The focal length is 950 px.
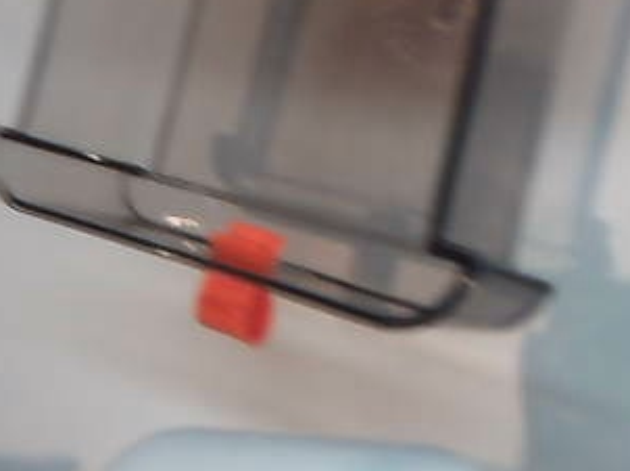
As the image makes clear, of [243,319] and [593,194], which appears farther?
[593,194]

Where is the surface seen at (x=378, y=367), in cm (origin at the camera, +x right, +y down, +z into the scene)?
(1.8, 3.8, 27.3)

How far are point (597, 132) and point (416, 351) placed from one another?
7.9 cm

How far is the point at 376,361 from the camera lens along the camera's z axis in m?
0.27

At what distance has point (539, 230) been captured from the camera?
252 mm

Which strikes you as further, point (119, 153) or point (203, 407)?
point (203, 407)

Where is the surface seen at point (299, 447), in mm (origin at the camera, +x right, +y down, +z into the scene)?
(-1, 21, 94)

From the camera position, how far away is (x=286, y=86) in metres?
0.31

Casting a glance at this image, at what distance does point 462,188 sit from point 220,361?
16.1 cm

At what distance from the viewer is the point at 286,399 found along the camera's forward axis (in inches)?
11.40

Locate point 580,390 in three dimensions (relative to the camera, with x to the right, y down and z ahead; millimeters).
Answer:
(68, 40, 239)

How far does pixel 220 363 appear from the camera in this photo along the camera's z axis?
1.006 ft

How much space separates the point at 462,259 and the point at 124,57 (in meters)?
0.12

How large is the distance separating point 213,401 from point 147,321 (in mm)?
40

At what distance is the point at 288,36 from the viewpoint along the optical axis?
1.028 feet

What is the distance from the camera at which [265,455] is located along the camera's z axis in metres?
0.09

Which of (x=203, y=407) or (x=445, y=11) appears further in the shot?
(x=203, y=407)

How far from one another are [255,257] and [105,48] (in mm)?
73

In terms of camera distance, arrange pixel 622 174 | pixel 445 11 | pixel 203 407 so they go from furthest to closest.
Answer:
pixel 203 407 > pixel 445 11 > pixel 622 174

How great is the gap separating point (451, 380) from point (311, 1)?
13.3 centimetres

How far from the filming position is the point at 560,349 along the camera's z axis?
244 millimetres

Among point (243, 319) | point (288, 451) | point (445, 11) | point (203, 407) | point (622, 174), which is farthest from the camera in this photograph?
point (203, 407)

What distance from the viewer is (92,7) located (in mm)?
237
